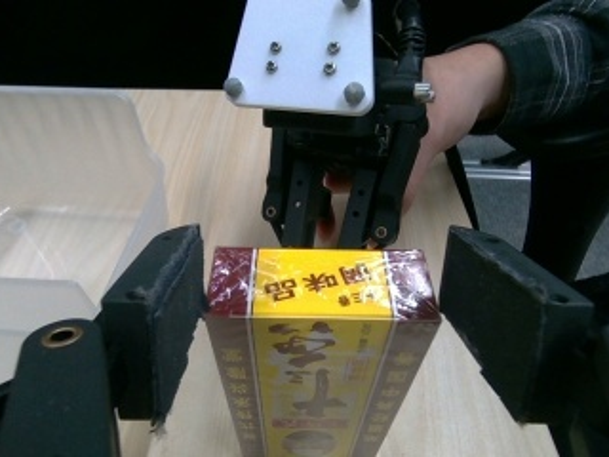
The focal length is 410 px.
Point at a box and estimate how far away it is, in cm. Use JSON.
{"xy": [324, 318], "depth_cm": 8.8}
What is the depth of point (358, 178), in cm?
18.7
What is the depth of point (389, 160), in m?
0.183
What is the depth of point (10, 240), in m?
0.279
